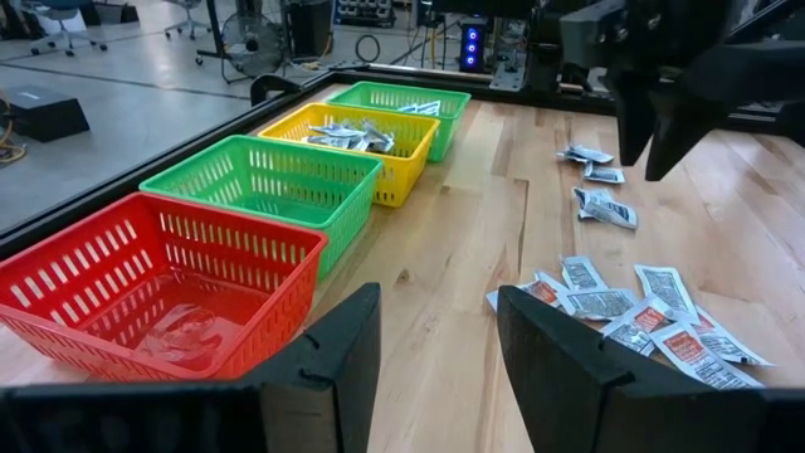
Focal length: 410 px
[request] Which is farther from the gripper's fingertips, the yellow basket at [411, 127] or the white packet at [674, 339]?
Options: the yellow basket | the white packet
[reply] the yellow basket
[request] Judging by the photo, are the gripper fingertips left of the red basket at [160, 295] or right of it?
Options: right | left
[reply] right
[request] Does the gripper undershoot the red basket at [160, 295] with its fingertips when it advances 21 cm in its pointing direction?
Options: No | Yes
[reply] No
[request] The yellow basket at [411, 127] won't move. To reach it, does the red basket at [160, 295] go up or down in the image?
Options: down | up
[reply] up
